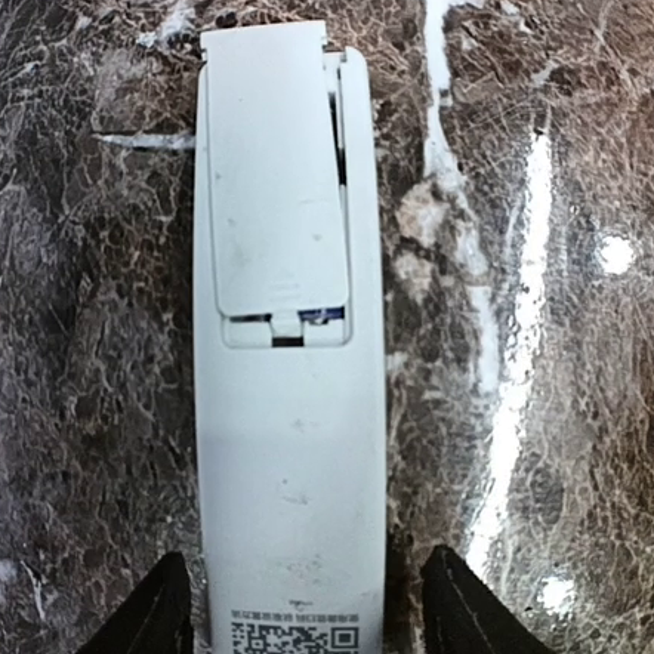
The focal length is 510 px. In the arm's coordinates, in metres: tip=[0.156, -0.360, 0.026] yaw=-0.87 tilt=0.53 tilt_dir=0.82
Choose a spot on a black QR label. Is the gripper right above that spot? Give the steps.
Black QR label: at (255, 639)
Spot straight below the gripper: (308, 574)
Gap right in the picture ~ -0.011 m
Gap up in the picture ~ -0.013 m
Picture right, in the arm's axes = (cos(yaw), sin(yaw)) = (cos(-0.87), sin(-0.87)) = (0.645, -0.764)
Picture up, in the arm's axes = (-sin(yaw), cos(yaw)) = (0.764, 0.645)
Move = gap right * picture right + gap up * picture up = -0.011 * (0.645, -0.764) + (-0.013) * (0.764, 0.645) = (-0.017, 0.000) m
New position = tip + move = (0.156, -0.360) + (-0.017, 0.000) = (0.139, -0.360) m
Length of the move = sqrt((-0.017)**2 + 0.000**2) = 0.017 m
Lined up (within 0.02 m)? 0.017 < 0.02, so yes
